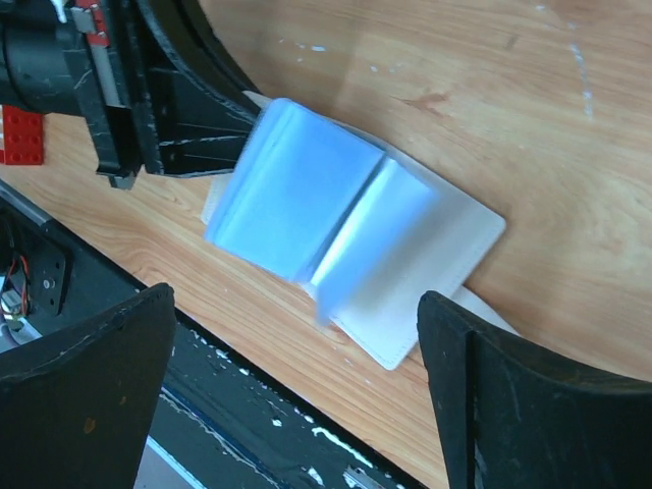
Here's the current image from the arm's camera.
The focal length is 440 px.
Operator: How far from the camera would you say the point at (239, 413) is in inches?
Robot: 12.8 in
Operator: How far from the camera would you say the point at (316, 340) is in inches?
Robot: 11.2 in
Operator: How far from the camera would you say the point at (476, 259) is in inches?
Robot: 9.0 in
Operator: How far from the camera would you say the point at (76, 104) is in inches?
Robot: 7.6 in
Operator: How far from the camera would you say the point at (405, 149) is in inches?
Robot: 9.4 in
